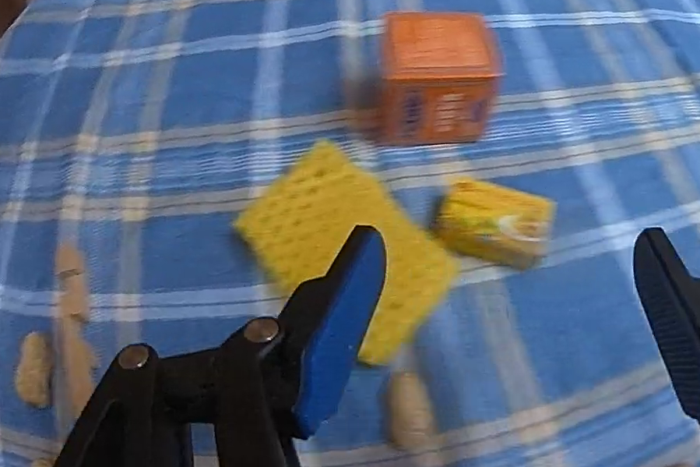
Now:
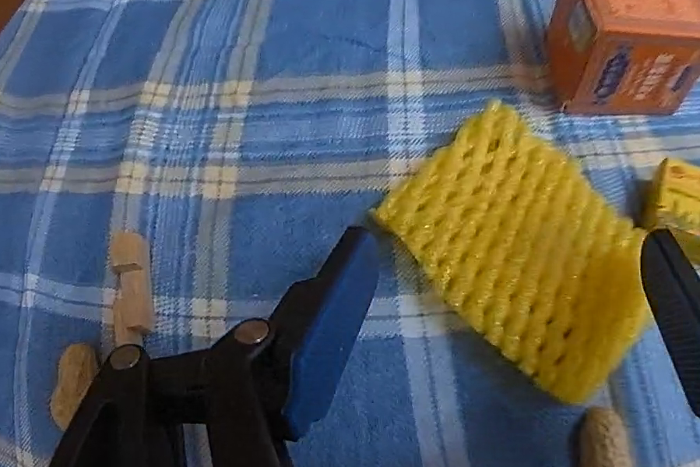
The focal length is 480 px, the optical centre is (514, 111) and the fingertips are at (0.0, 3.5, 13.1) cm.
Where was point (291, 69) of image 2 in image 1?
[185, 121]
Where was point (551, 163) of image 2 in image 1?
[363, 185]
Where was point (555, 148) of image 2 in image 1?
[370, 174]
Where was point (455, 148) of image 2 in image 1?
[290, 176]
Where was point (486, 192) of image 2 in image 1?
[312, 208]
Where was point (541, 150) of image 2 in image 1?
[356, 175]
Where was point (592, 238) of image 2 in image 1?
[388, 240]
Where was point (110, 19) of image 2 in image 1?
[50, 83]
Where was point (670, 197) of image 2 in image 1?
[454, 207]
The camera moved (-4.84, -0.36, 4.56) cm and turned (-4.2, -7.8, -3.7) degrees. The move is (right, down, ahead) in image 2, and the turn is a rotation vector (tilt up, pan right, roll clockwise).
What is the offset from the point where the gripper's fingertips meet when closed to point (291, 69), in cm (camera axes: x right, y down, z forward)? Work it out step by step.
Same point in image 1: (185, 121)
Lens distortion: too large to triangulate
Estimated depth ≈ 17.1 cm
Right of the camera ≈ -8.6 cm
Down from the camera ≈ -1.6 cm
Offset = (right, down, depth) - fingertips = (-8.6, -1.6, 17.1) - (0.0, 3.5, 13.1) = (-8.6, -5.1, 4.0) cm
Between the fingers? no
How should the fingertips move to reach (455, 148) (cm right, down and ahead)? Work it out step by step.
Same point in image 1: (290, 176)
Lens distortion: too large to triangulate
Estimated depth ≈ 14.3 cm
Right of the camera = (x - centre x) · depth / focal length = (455 - 514) · 14.3 / 480 = -1.8 cm
Down from the camera = (y - centre y) · depth / focal length = (148 - 111) · 14.3 / 480 = 1.1 cm
Offset = (right, down, depth) - fingertips = (-1.8, 1.1, 14.3) - (0.0, 3.5, 13.1) = (-1.8, -2.4, 1.2) cm
Between the fingers? no
